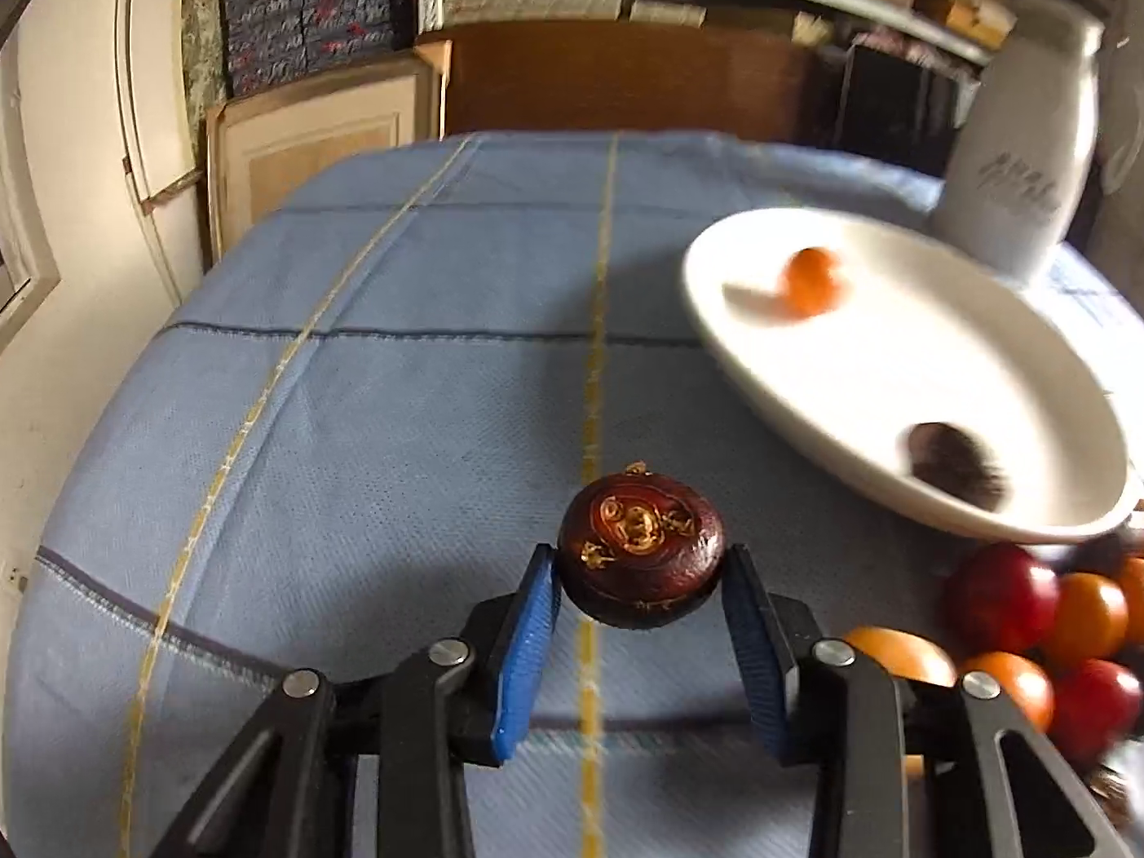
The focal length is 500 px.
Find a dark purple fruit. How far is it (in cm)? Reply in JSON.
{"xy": [639, 544], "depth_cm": 11.1}
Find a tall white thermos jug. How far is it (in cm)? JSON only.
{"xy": [1015, 175], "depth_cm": 30.5}
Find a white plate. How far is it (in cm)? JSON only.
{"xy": [925, 338], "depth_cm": 25.5}
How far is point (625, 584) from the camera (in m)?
0.107
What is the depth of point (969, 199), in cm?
35.7
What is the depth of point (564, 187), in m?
0.368
